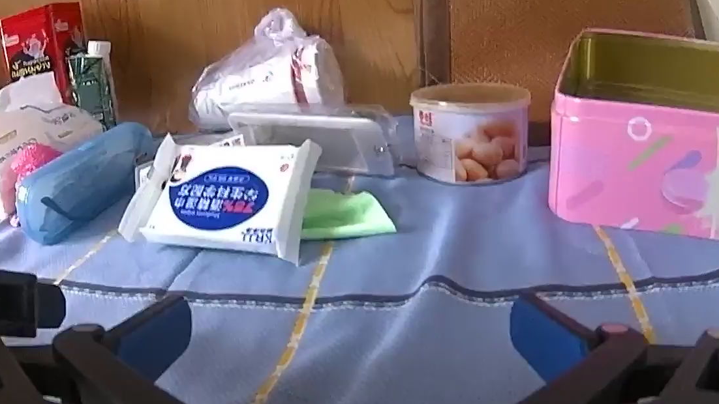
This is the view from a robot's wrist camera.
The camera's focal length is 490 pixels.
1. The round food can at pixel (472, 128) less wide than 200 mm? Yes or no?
Yes
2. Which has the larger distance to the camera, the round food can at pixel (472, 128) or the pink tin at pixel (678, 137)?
The round food can
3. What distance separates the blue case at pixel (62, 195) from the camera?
290 mm
